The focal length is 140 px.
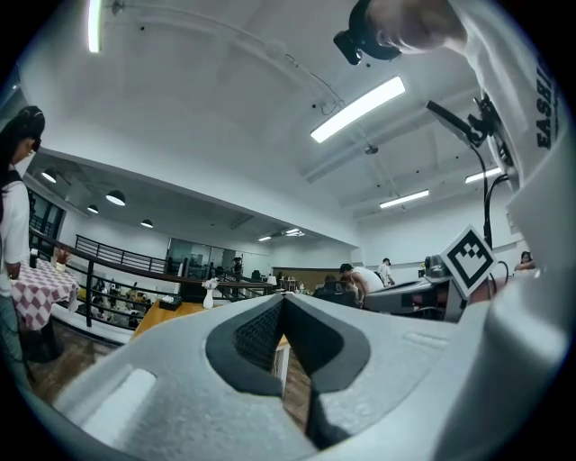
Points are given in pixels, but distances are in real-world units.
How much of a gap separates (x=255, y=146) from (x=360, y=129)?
194.2 cm

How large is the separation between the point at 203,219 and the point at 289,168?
5.147 metres

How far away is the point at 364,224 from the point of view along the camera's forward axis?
4.588 m

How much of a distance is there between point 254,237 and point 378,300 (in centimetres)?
735.3

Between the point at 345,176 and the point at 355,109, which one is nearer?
the point at 355,109

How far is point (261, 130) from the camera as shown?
2.328 metres

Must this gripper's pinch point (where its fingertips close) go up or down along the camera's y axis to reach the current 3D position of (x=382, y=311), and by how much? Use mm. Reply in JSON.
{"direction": "down", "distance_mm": 68}

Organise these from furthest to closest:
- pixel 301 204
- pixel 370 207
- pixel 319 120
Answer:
1. pixel 370 207
2. pixel 301 204
3. pixel 319 120

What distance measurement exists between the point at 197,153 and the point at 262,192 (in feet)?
4.165

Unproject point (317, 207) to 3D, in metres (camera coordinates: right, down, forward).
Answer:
(0.816, -0.526, 3.344)

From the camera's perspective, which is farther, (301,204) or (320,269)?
(320,269)

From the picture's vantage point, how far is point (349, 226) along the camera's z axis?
4.279 meters

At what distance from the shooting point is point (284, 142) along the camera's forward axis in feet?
8.420

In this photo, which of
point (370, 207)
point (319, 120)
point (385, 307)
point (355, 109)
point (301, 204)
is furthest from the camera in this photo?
point (370, 207)

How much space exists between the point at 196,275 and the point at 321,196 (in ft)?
21.523

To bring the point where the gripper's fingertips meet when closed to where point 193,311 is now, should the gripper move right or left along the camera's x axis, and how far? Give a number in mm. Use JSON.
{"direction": "left", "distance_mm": 876}

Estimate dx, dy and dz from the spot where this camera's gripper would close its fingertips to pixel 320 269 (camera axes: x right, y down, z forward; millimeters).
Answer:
(1557, 1740, 5554)

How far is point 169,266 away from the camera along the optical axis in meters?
5.235

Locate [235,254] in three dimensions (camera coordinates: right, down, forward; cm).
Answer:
(-256.4, 135.1, 677.9)

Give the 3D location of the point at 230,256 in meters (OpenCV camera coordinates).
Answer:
(-2.764, 1.427, 6.651)

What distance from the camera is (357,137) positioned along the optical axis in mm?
2095

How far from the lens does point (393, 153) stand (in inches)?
87.21

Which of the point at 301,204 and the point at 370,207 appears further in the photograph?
the point at 370,207

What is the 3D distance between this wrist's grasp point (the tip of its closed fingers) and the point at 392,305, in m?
0.158

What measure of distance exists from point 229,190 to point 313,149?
193.6 cm

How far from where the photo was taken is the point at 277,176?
2730mm

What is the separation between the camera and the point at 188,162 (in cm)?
167.1
